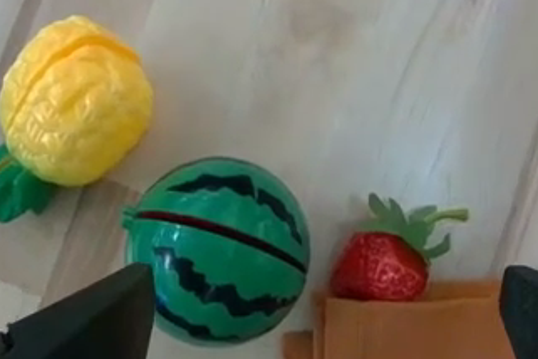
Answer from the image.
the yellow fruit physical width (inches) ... 1.9
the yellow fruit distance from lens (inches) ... 6.9
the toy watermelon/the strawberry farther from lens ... strawberry
